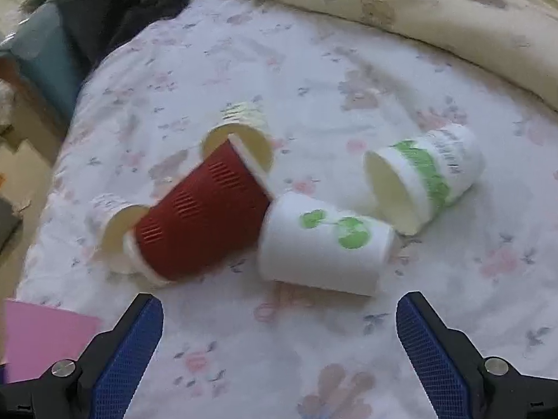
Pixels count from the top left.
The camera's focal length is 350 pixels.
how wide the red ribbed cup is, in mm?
72 mm.

